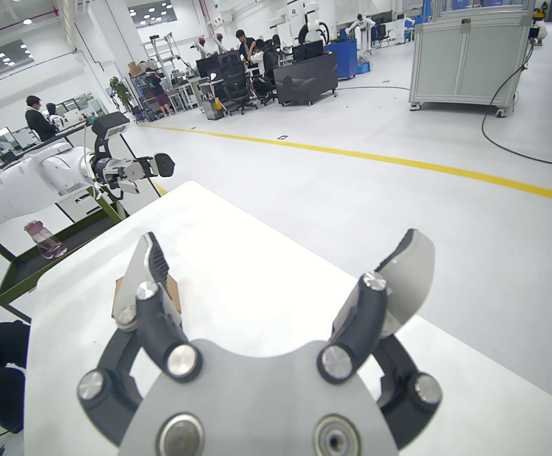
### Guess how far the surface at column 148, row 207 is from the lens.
It's 726 mm away.

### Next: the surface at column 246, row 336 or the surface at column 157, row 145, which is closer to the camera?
The closer one is the surface at column 246, row 336.

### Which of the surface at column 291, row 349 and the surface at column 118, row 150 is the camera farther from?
The surface at column 118, row 150, by depth.

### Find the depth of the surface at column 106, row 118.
Maybe 385 mm.

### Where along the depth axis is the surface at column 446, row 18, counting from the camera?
1456 mm from the camera.

